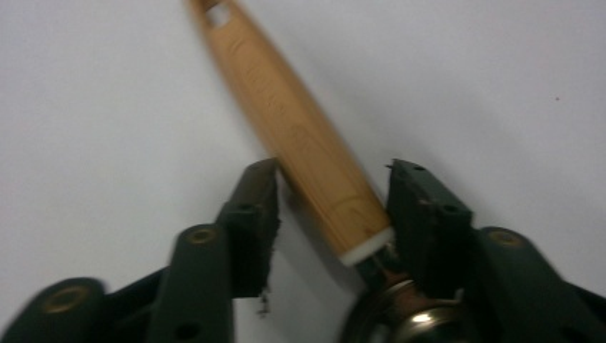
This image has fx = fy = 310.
Guess how far the spot at 419,126 is from the lens.

Approximately 123 mm.

What depth would a depth sensor at the camera report for the spot at 306,320?

106 mm or so.

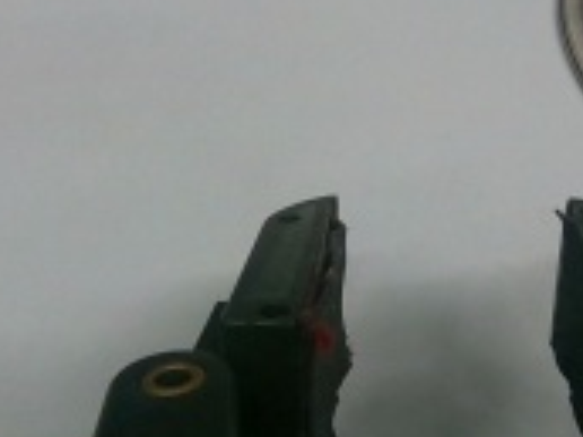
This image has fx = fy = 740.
Guess how far the spot at 421,123 is from the lens.

Approximately 155 mm.

What depth would a depth sensor at the camera report for the spot at 360,5?

181 mm or so.

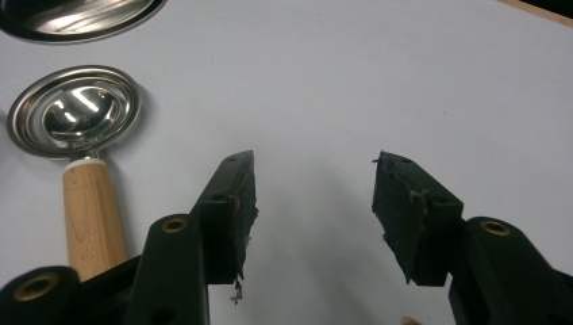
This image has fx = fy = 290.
Guess how far the spot at 149,199 is from the lens.

Approximately 164 mm.

What depth would a depth sensor at the camera report for the spot at 422,198?

73 mm or so.

